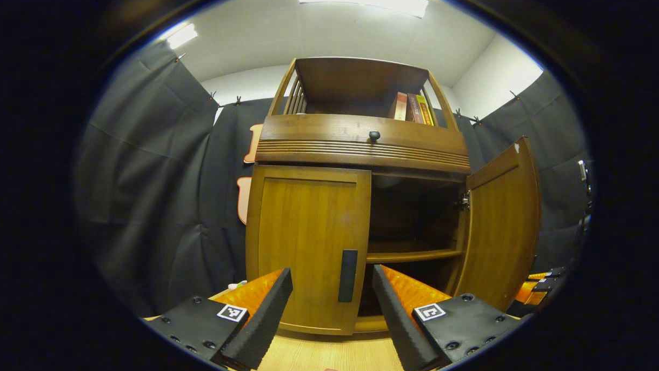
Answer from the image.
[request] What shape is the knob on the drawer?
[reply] The drawer knob is round.
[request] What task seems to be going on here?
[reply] The gripper seems to be opening or closing the doors of a wooden cabinet.
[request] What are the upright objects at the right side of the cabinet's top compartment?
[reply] They look like a few books.
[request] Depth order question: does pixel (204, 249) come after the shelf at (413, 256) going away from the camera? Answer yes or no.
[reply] yes
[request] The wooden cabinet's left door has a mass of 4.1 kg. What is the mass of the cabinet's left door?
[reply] 4.1 kg
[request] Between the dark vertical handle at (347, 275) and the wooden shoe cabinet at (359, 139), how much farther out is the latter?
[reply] roughly 7.9cm
